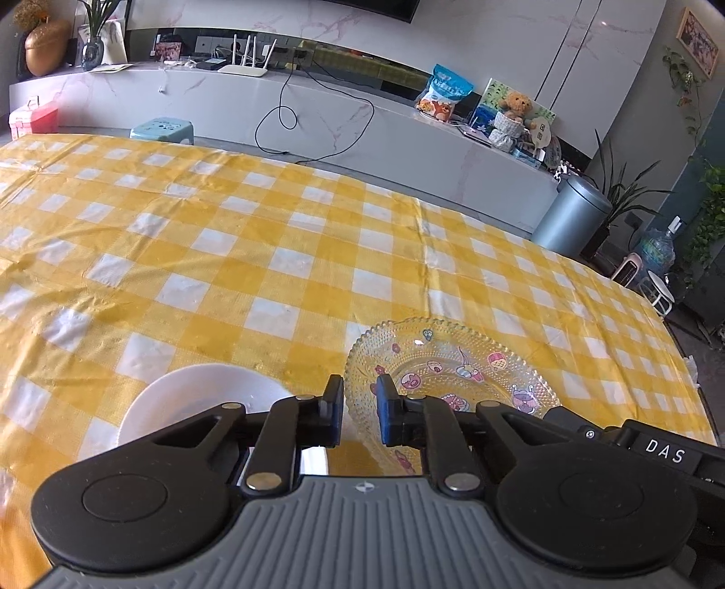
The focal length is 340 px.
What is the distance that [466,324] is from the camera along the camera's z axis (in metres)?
0.256

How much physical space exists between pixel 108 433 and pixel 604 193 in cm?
204.3

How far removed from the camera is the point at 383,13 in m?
0.976

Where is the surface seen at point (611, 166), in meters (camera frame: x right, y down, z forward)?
(1.330, -0.732, 1.340)

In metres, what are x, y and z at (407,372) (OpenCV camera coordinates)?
(0.024, 0.039, 0.186)

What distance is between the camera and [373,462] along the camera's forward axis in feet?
0.512

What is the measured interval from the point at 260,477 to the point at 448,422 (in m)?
0.051

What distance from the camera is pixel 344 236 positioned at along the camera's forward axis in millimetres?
285

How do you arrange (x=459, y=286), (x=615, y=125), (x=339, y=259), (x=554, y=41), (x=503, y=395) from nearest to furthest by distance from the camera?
1. (x=503, y=395)
2. (x=339, y=259)
3. (x=459, y=286)
4. (x=554, y=41)
5. (x=615, y=125)

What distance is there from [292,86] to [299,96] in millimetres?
52

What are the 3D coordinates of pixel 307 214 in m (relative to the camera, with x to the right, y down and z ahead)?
(-0.050, -0.079, 0.292)

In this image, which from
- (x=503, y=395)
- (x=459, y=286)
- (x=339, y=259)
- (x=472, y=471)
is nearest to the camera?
(x=472, y=471)

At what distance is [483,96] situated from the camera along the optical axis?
4.179ft

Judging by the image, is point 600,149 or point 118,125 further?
point 600,149

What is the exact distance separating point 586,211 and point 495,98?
652 millimetres

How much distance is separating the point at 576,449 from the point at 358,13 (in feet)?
5.236

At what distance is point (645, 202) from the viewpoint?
1.463 m

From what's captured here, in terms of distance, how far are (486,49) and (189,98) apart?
1295 millimetres

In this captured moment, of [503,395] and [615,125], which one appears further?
[615,125]

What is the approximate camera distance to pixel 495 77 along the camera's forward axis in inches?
47.56

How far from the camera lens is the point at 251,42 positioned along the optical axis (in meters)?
1.091

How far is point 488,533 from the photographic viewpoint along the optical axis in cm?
4.4

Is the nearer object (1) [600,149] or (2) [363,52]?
(2) [363,52]
